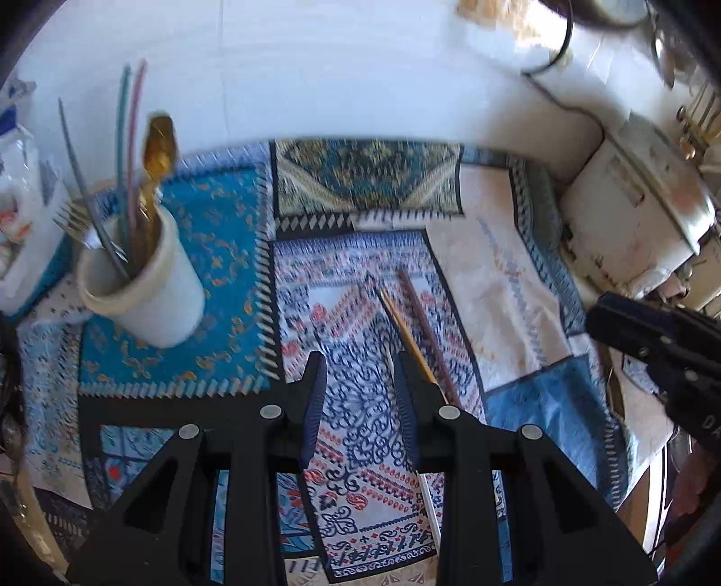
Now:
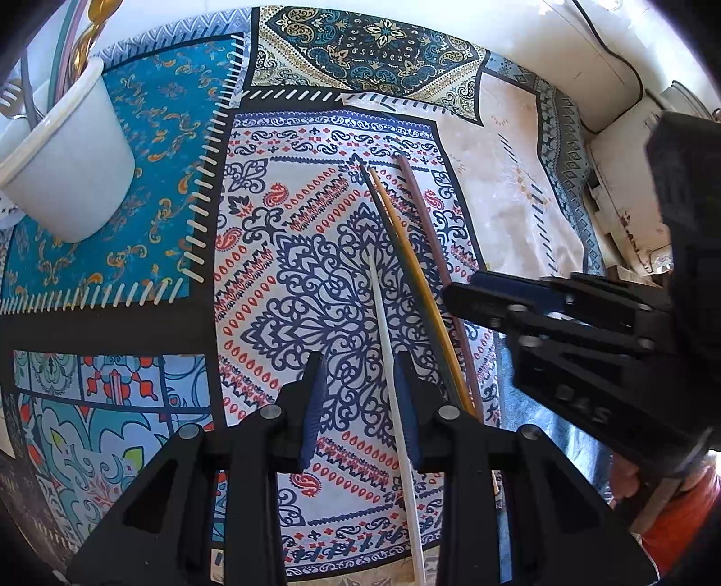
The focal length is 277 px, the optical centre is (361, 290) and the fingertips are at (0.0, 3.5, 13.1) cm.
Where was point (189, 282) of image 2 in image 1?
[268, 379]
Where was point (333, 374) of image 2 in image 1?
[370, 428]
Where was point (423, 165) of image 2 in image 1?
[418, 271]
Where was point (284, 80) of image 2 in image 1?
[304, 207]
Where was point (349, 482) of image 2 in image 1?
[386, 498]
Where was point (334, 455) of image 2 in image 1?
[375, 481]
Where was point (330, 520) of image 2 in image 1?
[375, 527]
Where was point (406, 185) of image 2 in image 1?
[407, 291]
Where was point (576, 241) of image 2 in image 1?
[550, 297]
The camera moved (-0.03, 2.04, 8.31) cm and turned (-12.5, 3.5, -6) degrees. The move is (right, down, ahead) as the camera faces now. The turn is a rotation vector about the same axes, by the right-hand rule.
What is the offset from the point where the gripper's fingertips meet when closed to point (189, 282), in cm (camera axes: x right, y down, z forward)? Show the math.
Match in image 1: (268, 379)
Lens distortion: too large to triangulate
Depth by eye: about 12.9 cm
Right of the camera: about -9.2 cm
Down from the camera: about -0.5 cm
From the fingertips = (right, down, depth) - fingertips = (-9.2, -0.5, 12.9) - (0.0, 3.5, 13.1) = (-9.2, -4.0, -0.2) cm
Would closing now pinch that exact spot? no
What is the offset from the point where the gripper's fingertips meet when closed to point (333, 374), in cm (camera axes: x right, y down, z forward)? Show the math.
Match in image 1: (370, 428)
Lens distortion: too large to triangulate
Depth by eye: about 13.9 cm
Right of the camera = (x - centre x) * depth / focal length = (333 - 361) * 13.9 / 277 = -1.4 cm
Down from the camera = (y - centre y) * depth / focal length = (374 - 290) * 13.9 / 277 = 4.2 cm
From the fingertips = (right, down, depth) - fingertips = (-1.4, 4.2, 13.9) - (0.0, 3.5, 13.1) = (-1.4, 0.7, 0.8) cm
Would closing now pinch that exact spot? maybe
